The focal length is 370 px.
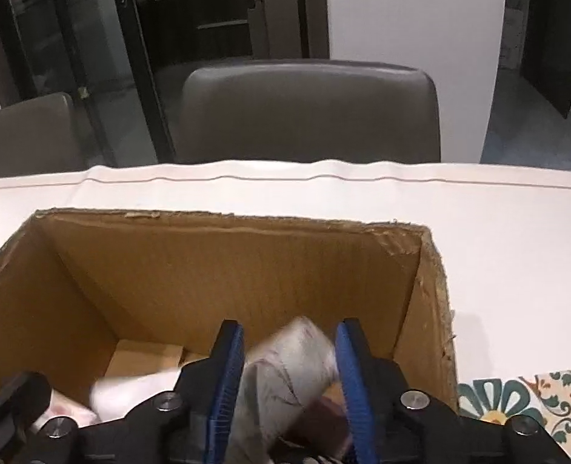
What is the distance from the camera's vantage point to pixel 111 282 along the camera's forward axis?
0.23 metres

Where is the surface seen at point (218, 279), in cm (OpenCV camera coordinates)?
(-3.6, 2.6, 20.0)

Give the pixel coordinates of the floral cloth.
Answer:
(289,378)

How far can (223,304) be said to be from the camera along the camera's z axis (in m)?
0.22

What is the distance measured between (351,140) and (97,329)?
37.3 cm

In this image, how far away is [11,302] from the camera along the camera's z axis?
175mm

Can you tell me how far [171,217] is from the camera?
0.586 ft

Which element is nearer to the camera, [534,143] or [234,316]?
[234,316]

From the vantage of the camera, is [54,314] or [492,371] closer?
[54,314]

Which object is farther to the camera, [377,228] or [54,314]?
[54,314]

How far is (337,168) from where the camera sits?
1.476ft

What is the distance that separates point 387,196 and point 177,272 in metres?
0.28

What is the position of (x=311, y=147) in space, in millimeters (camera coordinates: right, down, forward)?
(35, -113, 488)

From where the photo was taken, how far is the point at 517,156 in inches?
66.51

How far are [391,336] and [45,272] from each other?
0.22 m

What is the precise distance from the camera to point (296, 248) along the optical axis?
0.17 meters

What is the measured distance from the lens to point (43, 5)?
44.22 inches

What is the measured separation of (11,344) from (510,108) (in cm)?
273.9
